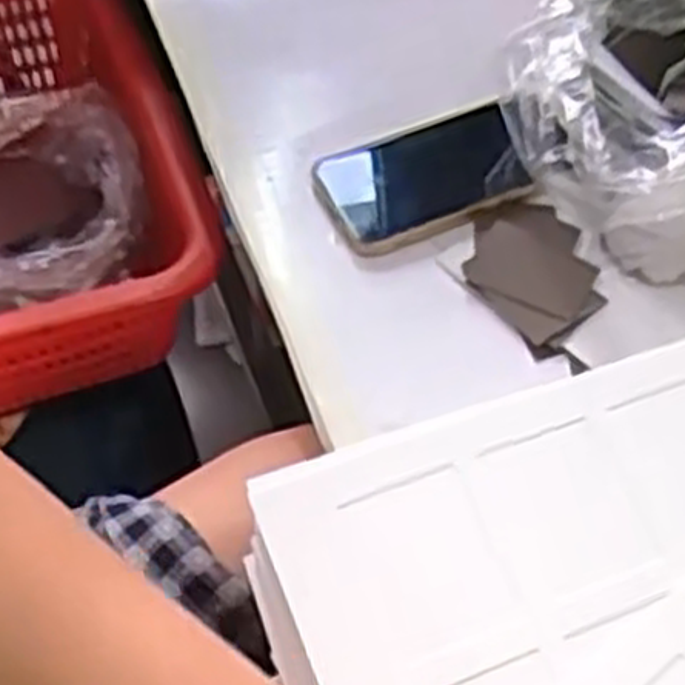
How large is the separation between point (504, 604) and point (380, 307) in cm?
26.0

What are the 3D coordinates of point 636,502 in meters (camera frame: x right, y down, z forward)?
(0.117, 0.064, 0.454)

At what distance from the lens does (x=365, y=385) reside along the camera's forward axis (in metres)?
0.65

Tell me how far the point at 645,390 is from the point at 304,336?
9.21 inches

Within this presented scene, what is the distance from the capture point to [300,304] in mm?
667

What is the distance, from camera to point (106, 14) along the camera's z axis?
0.97 metres

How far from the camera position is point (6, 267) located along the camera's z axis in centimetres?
79.9

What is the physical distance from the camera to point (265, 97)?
87.7 cm

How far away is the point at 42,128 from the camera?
90.2cm

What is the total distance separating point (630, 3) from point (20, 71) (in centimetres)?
50.6

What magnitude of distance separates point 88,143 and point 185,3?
126 mm

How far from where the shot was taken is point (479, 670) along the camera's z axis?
42.6 centimetres

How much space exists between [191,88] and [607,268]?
0.36 meters

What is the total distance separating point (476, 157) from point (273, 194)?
0.13 meters

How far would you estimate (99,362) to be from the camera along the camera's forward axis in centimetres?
82.7

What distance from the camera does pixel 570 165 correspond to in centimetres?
62.7

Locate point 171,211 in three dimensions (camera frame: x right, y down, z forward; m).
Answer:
(-0.109, -0.084, 0.791)

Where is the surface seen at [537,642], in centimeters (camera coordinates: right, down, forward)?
(7.3, 11.2, 42.8)
